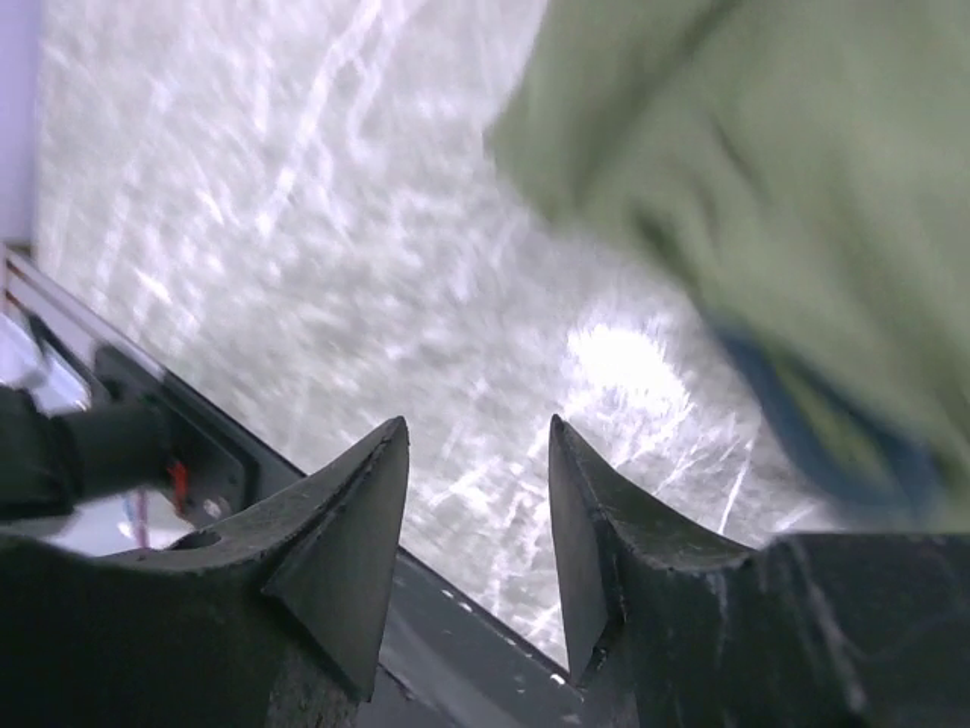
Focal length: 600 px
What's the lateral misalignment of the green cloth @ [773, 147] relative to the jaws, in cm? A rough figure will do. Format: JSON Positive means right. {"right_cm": 9}
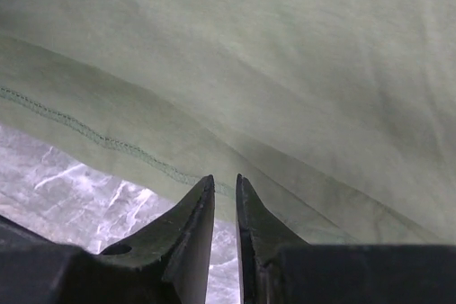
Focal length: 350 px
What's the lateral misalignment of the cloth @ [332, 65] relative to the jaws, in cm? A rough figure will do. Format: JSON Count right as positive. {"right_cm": 5}
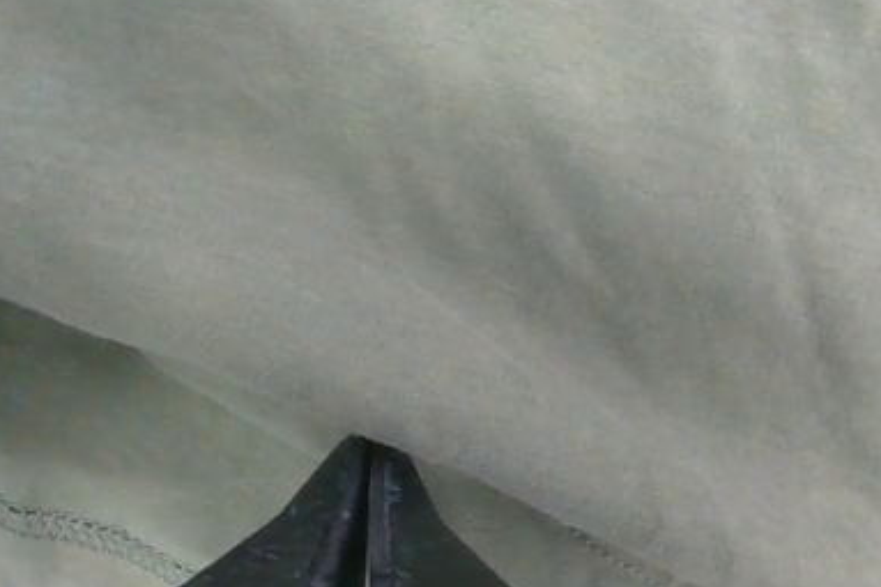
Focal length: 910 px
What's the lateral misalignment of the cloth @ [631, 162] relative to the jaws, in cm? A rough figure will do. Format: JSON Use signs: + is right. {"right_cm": 4}
